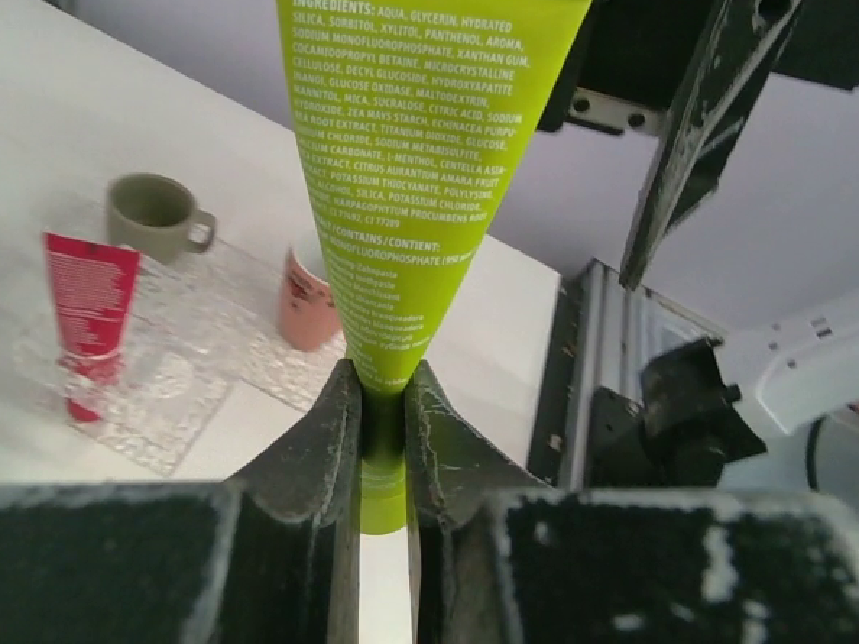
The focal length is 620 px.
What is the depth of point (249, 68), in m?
0.74
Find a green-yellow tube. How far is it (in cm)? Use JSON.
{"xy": [428, 36], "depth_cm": 8.7}
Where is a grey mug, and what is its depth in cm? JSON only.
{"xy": [139, 232], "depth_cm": 45.8}
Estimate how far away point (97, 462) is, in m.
0.39
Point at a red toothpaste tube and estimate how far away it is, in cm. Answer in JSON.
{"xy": [93, 268], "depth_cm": 31.3}
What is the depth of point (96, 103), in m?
0.62
